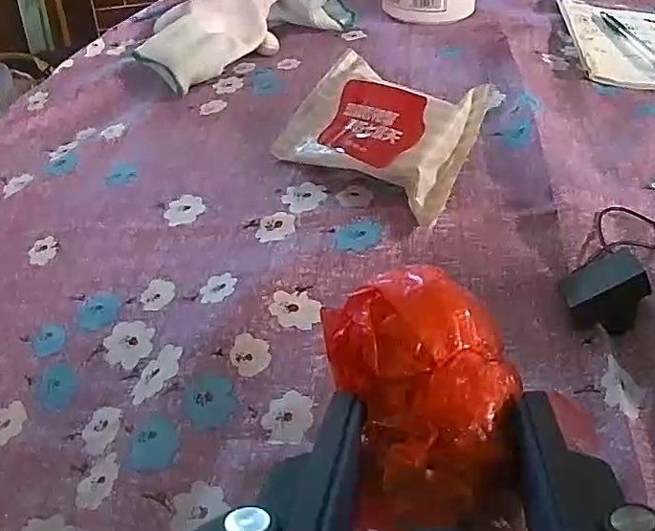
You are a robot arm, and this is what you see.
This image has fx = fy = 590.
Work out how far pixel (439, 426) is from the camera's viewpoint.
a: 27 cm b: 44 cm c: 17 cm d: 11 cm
d
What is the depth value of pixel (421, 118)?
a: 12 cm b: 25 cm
b
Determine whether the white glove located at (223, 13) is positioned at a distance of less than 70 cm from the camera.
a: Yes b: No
a
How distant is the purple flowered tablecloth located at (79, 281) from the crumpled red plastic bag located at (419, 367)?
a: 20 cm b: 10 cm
a
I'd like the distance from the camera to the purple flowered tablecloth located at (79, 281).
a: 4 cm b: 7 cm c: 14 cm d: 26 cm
d
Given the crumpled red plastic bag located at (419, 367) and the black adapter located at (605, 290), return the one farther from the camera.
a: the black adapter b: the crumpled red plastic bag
a
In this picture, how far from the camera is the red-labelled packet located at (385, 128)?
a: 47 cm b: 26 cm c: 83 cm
b
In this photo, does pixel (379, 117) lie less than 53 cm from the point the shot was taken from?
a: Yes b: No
a
